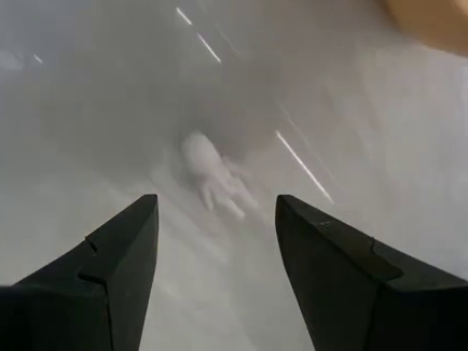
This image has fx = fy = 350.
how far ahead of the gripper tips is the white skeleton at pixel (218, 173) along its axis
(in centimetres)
Roughly 2.3 centimetres.

